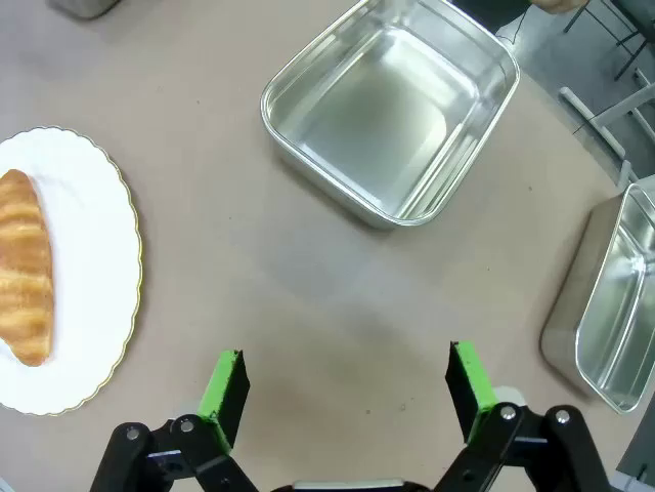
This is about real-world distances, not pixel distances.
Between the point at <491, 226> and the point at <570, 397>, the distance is 0.178 m.
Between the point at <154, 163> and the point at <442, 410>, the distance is 0.282 m.
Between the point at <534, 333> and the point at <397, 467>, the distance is 0.154 m.
